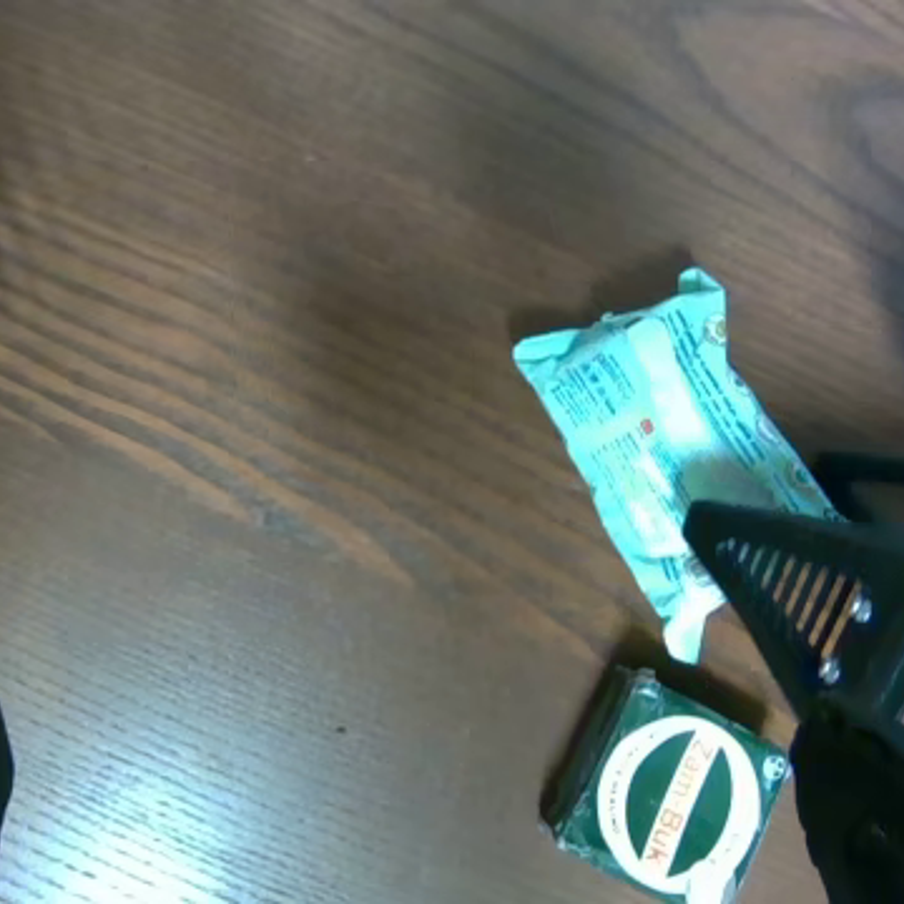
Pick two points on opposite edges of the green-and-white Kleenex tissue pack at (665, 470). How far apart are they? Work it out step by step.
Actual size ≈ 6.4 cm
Opposite edges: (598, 506), (767, 418)
Size in pixels = √((767 − 598)² + (506 − 418)²) = 191 px
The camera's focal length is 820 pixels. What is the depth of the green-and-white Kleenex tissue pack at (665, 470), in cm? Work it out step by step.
Depth = focal length × actual size ÷ size in pixels = 820 × 6.4 ÷ 191 = 27.5 cm
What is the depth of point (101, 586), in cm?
28.4
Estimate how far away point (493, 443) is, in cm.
30.5
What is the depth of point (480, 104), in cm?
32.4
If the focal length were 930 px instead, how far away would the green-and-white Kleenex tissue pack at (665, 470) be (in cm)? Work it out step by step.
Depth = focal length × actual size ÷ size in pixels = 930 × 6.4 ÷ 191 = 31.2 cm
